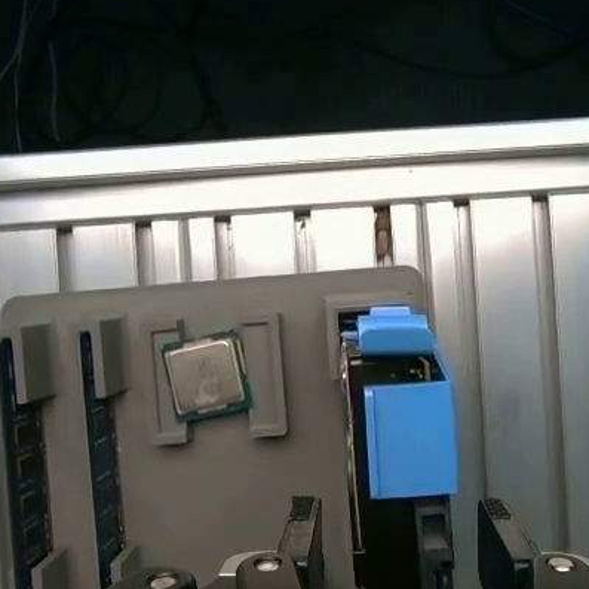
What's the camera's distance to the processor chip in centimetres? 27.2
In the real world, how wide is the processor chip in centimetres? 3.6
